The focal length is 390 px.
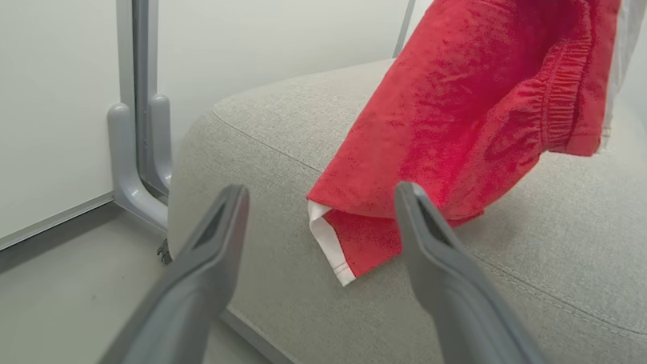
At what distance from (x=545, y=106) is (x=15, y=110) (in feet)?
1.997

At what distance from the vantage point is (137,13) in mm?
599

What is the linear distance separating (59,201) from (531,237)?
0.663m

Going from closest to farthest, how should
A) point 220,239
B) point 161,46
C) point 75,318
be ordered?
point 220,239 → point 75,318 → point 161,46

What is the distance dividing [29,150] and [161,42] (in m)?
0.261

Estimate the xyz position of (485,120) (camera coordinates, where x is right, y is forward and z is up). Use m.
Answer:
(0.107, 0.252, 0.040)

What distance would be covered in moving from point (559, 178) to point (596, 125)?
0.642ft

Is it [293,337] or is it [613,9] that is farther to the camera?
[293,337]

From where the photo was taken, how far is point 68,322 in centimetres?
56.0

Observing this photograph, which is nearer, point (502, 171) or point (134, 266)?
point (502, 171)

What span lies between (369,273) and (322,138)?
0.147m

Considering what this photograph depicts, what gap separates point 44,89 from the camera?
20.77 inches

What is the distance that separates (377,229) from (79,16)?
50.5 cm

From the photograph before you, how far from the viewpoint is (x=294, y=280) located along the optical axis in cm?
39.8

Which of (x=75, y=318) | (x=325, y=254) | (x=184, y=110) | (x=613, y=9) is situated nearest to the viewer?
(x=613, y=9)

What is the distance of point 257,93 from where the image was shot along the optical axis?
1.648 feet

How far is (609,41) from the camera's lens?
0.210 m

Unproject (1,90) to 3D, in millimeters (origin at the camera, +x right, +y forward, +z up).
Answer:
(-404, 484, 116)

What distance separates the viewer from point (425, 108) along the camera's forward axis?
26.0 centimetres

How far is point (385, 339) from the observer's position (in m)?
0.350

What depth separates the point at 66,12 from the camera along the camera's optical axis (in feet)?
1.670

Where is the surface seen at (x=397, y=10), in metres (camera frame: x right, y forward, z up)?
(0.262, 1.331, 0.598)

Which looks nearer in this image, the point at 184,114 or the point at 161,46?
the point at 161,46
